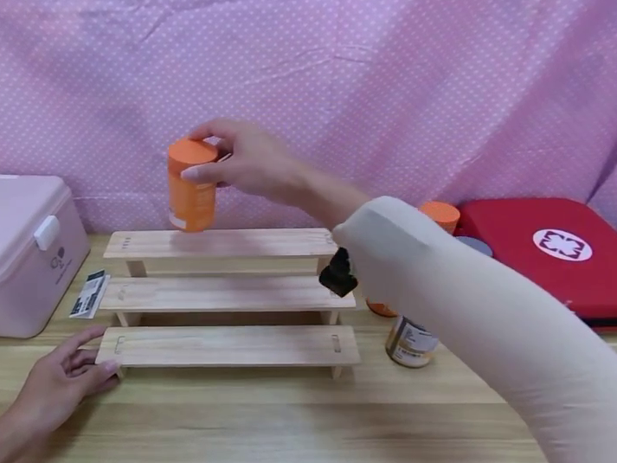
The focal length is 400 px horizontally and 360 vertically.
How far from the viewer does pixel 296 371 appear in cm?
47.4

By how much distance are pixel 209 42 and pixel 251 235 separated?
0.28 meters

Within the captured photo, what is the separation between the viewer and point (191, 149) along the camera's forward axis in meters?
0.39

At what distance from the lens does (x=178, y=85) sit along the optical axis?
0.53 meters

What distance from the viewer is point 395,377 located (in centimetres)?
48.3

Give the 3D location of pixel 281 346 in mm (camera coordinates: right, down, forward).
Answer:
(-32, 147, 458)

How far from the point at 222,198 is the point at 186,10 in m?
0.28

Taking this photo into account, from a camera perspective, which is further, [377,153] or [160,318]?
[377,153]

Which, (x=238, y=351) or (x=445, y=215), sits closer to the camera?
(x=238, y=351)

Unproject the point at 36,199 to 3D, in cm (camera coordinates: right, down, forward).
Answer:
(-35.7, -4.8, 47.7)

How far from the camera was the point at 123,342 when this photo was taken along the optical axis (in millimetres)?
443

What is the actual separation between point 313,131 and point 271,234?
178 mm

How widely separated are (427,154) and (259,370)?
42.9 centimetres

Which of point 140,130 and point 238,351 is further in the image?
point 140,130

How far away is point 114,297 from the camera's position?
445mm

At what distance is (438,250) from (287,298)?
0.23m

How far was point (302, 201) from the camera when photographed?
340 mm

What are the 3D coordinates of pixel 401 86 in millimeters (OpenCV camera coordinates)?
(117, -210, 558)

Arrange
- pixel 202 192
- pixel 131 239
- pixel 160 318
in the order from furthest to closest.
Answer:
pixel 160 318 → pixel 131 239 → pixel 202 192

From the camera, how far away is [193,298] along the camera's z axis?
461 mm

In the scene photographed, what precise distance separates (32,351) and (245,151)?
0.40 meters

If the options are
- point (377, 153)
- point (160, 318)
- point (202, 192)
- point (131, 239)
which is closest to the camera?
point (202, 192)

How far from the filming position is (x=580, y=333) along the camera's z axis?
0.863ft
